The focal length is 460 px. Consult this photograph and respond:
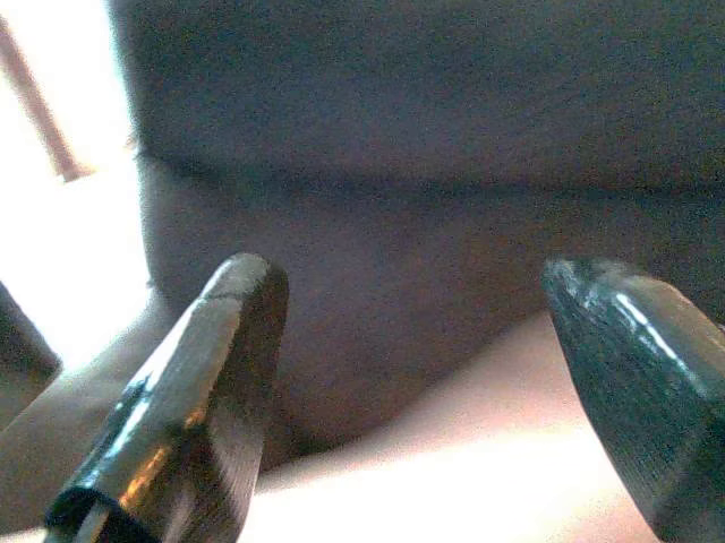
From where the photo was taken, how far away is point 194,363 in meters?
0.061

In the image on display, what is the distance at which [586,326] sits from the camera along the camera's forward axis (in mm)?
80

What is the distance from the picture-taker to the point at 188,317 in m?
0.069

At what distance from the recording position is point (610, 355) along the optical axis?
0.243 feet

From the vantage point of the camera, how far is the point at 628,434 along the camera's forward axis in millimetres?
72

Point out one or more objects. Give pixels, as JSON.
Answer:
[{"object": "sofa backrest", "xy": [432, 227]}]

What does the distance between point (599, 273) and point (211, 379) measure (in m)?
0.066

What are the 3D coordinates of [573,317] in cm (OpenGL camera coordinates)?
(4.0, -0.9, -8.4)

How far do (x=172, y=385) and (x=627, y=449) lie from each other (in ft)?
0.230

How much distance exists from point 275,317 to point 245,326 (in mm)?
16

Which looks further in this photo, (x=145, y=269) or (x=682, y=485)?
(x=145, y=269)

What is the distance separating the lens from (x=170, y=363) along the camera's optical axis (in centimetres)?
6.1

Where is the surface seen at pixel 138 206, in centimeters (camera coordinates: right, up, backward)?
(-25.2, 6.9, -51.8)

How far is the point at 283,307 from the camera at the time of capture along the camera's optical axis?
0.091 meters

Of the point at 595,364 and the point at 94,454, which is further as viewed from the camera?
the point at 595,364

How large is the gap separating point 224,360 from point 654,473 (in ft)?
0.213

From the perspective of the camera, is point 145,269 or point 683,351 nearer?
point 683,351

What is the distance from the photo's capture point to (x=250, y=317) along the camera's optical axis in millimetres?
70
